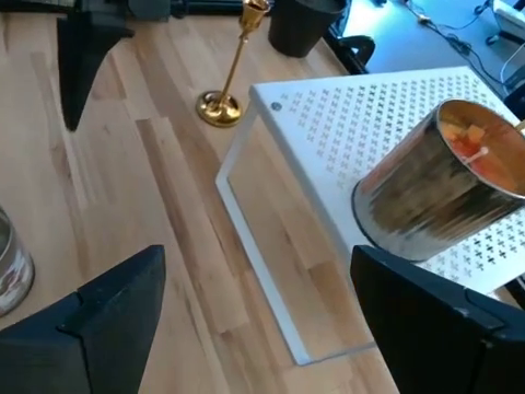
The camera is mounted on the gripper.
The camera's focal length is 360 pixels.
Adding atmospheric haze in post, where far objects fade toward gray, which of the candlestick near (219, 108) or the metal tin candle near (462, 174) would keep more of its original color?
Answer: the metal tin candle
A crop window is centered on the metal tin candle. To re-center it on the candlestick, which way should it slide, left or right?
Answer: left
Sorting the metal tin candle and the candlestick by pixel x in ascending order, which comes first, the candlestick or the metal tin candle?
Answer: the candlestick
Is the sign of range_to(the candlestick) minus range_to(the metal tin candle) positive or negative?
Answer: positive
